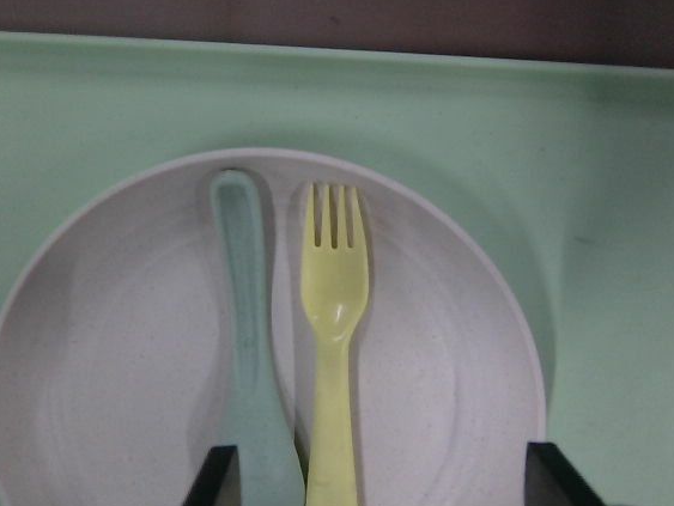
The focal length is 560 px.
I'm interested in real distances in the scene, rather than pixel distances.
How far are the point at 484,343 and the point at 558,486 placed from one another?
0.096 metres

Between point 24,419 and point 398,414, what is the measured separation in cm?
14.1

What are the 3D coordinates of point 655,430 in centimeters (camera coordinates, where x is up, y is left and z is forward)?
(-7.3, -13.1, 22.7)

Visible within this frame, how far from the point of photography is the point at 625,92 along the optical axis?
0.681 ft

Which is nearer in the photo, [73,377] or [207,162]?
[207,162]

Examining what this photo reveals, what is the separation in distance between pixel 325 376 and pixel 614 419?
0.398 ft

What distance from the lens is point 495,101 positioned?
0.684ft

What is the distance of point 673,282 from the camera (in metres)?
0.219

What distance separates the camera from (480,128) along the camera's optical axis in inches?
8.26

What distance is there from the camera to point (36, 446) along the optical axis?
0.209 metres

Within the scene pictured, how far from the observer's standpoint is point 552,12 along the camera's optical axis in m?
0.204

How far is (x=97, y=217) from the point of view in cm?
18.9

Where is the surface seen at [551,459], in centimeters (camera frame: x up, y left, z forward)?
(-4.8, -5.0, 12.8)

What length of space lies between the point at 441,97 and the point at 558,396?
0.422 ft

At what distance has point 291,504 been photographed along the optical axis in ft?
0.734

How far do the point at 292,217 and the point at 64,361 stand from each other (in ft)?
0.337

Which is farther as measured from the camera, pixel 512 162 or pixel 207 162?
pixel 512 162

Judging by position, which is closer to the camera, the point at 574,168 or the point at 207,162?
the point at 207,162

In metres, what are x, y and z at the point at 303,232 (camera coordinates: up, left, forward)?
(0.008, 0.013, 0.209)

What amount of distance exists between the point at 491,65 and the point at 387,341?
11.0cm

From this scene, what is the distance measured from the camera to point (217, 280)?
0.699 feet
